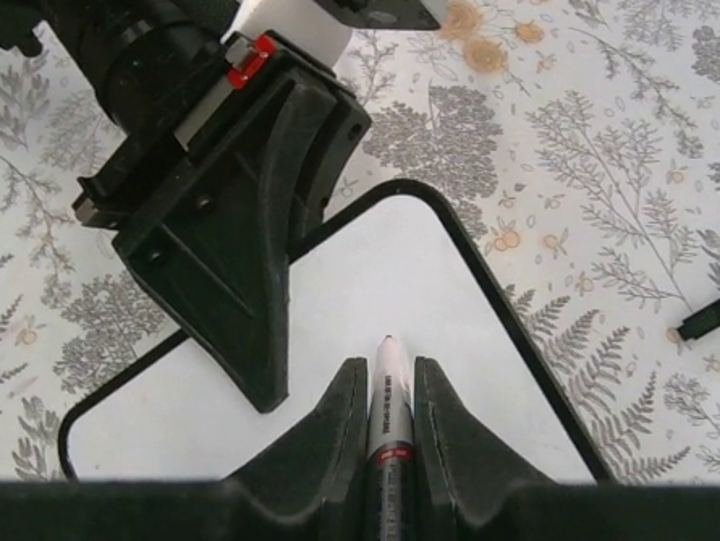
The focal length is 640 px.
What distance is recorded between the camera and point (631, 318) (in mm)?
356

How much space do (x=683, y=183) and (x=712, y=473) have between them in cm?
17.9

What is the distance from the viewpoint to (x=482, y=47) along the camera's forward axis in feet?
1.457

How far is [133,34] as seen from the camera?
244 millimetres

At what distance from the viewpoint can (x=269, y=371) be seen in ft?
0.773

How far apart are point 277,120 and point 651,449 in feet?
0.844

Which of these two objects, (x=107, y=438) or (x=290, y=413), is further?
(x=107, y=438)

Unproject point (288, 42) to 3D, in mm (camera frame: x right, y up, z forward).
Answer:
(-25, 81, 232)

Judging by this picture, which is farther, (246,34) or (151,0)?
(151,0)

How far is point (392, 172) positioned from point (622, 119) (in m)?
0.158

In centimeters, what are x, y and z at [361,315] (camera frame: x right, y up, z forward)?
(0.1, -1.6, 22.9)

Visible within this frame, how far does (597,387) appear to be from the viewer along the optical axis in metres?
0.341

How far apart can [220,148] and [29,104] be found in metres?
0.286

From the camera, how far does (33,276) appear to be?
1.273 ft

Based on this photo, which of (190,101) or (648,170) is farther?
(648,170)

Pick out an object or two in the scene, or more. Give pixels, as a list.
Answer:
- red-tipped marker (387, 413)

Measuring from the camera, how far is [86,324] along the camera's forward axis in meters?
0.374

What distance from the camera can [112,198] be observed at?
0.235m
